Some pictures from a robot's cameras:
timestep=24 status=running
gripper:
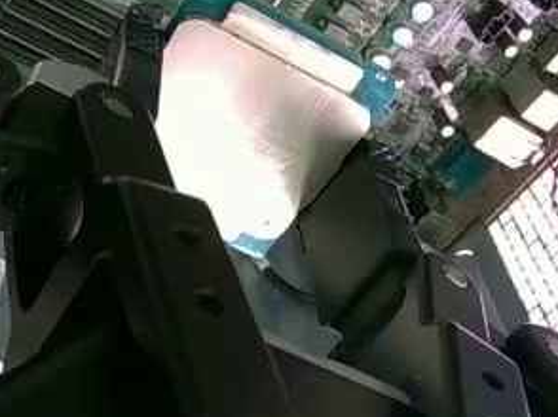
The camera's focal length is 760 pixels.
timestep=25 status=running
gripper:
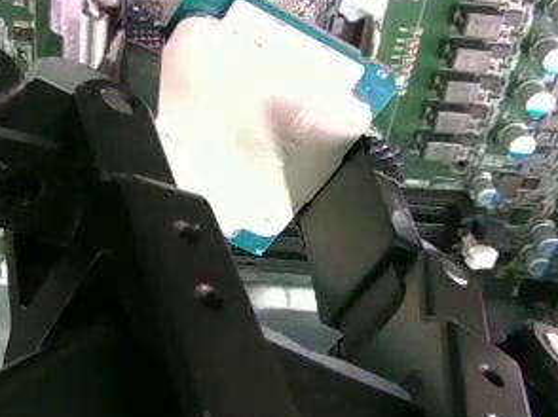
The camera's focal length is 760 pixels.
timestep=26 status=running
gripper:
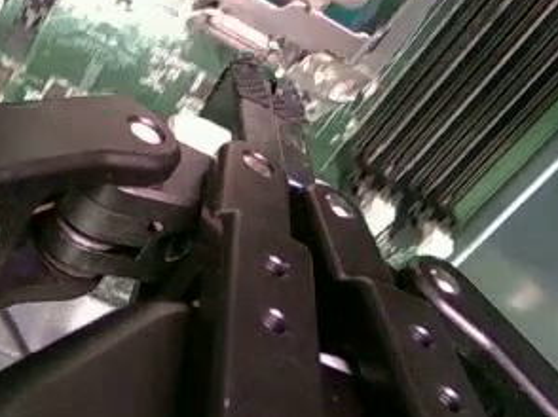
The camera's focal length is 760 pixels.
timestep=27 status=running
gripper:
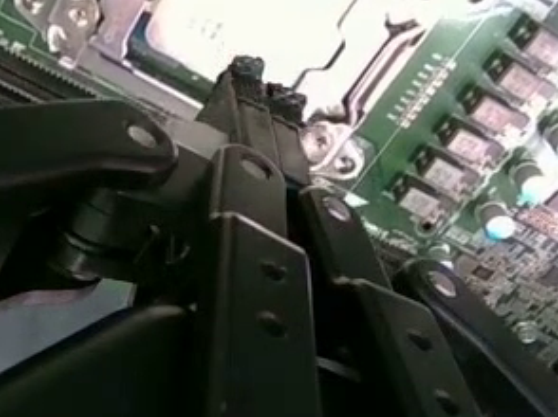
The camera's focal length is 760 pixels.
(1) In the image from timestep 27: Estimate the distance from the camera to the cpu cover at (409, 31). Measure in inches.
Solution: The depth at the cpu cover at (409, 31) is 7.3 inches.
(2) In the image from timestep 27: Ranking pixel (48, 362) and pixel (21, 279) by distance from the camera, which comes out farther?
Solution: Out of pixel (48, 362) and pixel (21, 279), the one further from the camera is pixel (21, 279).
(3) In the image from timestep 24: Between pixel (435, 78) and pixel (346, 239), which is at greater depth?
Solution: Looking at pixel (435, 78) and pixel (346, 239), the one further back is pixel (435, 78).
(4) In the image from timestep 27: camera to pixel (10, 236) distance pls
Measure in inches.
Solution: The distance from the camera to pixel (10, 236) is 3.7 inches.
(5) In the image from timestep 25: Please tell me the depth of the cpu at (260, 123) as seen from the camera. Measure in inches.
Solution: Relative to the camera, the cpu at (260, 123) sits at a depth of 5.8 inches.
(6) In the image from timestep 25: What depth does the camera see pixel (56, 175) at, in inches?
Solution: The depth of pixel (56, 175) is 4.0 inches.
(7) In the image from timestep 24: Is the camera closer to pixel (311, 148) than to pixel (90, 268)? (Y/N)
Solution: N.
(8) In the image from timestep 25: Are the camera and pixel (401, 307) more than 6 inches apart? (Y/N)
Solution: N.
